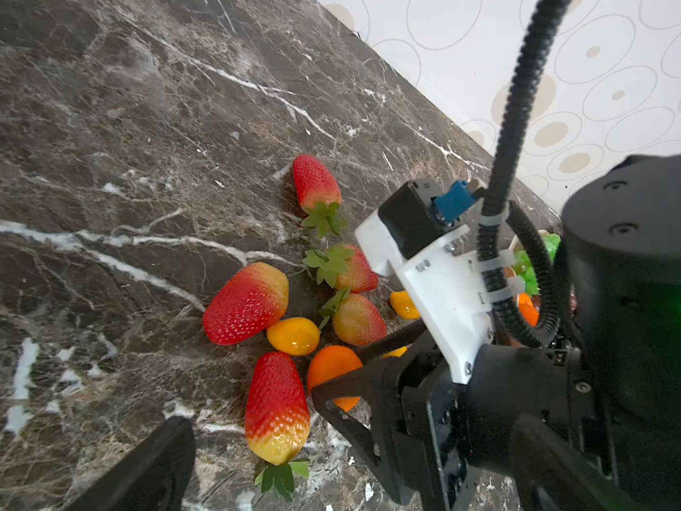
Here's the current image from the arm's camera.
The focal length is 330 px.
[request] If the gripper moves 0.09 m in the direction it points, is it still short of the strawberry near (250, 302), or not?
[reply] Yes
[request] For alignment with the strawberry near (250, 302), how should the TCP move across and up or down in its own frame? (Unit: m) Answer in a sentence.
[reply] The gripper should go 0.063 m to the left and 0.035 m down.
